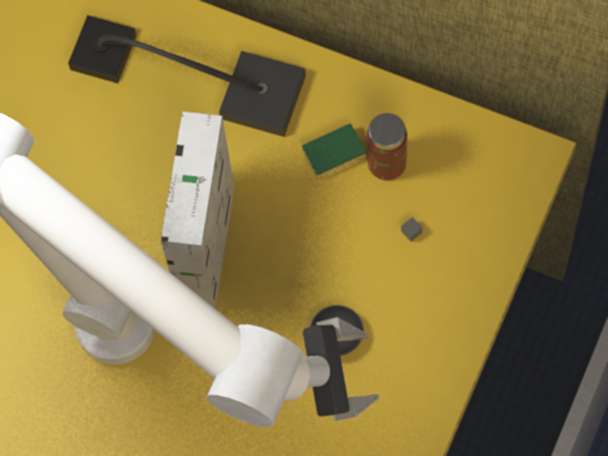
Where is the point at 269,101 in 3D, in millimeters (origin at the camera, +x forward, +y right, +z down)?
(3363, -55, -202)

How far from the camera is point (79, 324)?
3.133 meters

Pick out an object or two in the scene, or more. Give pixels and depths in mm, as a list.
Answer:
- box [199,204]: 3044 mm
- jar [387,146]: 3219 mm

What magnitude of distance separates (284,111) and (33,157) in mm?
408

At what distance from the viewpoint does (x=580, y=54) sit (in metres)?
3.315

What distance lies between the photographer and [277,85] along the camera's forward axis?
337.3 cm

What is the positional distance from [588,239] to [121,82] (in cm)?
123.6

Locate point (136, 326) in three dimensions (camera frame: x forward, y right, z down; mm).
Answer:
(3232, -256, 150)

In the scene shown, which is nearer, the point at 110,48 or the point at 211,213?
the point at 211,213

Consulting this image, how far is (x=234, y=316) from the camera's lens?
3.269m

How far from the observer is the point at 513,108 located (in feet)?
11.805

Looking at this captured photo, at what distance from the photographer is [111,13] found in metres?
3.467

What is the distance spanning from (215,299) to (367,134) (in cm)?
34.6

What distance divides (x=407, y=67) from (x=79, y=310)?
0.844 metres

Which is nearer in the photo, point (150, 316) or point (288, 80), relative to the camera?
point (150, 316)

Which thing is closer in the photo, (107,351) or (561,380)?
(107,351)

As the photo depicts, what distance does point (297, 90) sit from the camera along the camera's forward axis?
337.3 cm

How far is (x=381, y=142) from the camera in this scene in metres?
3.220
